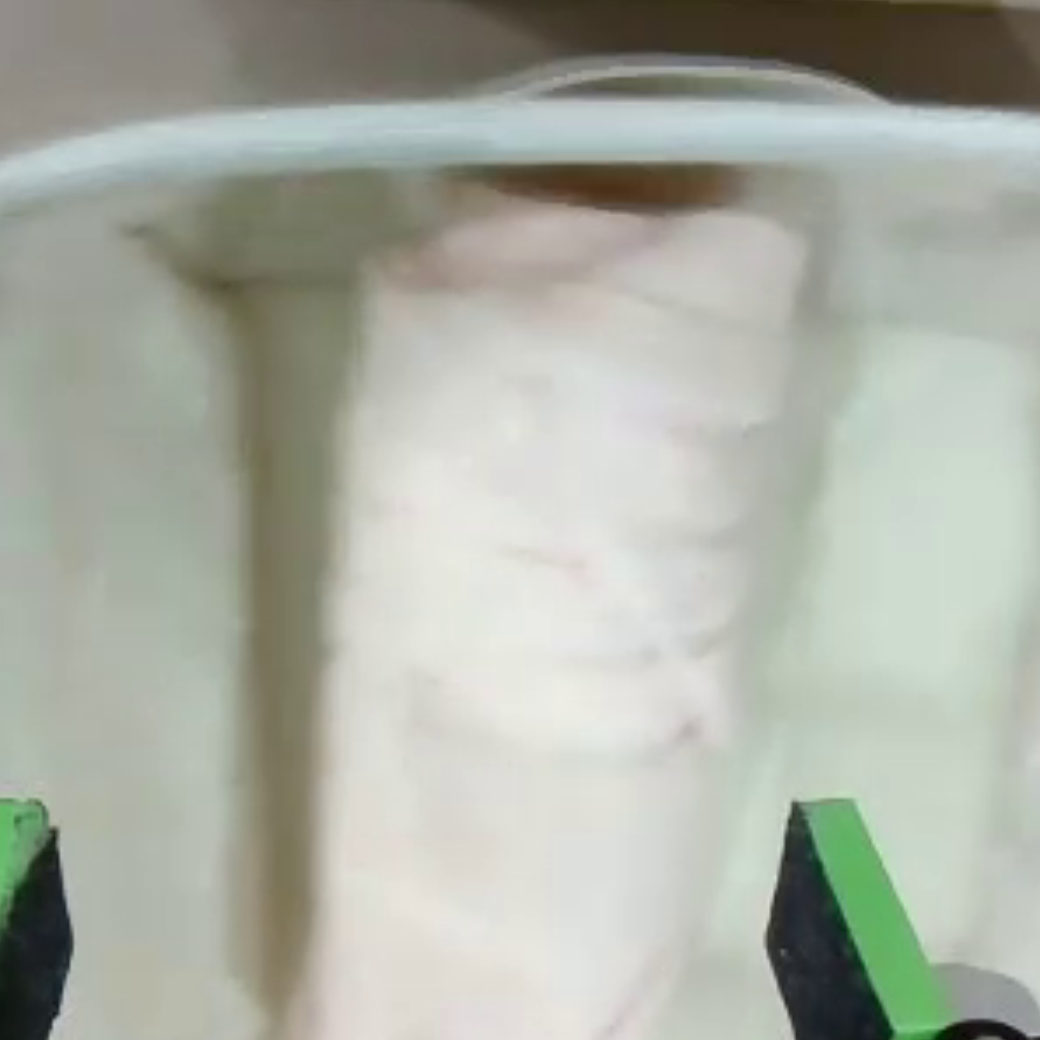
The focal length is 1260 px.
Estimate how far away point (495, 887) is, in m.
0.215
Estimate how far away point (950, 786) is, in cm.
28.1
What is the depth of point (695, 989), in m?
0.304
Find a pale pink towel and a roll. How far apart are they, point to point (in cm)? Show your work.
Pale pink towel: pixel (530, 705), depth: about 20.1 cm
Roll: pixel (418, 933), depth: about 22.3 cm
Offset in the image plane: about 4.9 cm
Depth offset = 22.3 - 20.1 = 2.2 cm
Distance = sqrt(offset in the image plane^2 + depth offset^2) = sqrt(4.9^2 + 2.2^2) = 5.4 cm
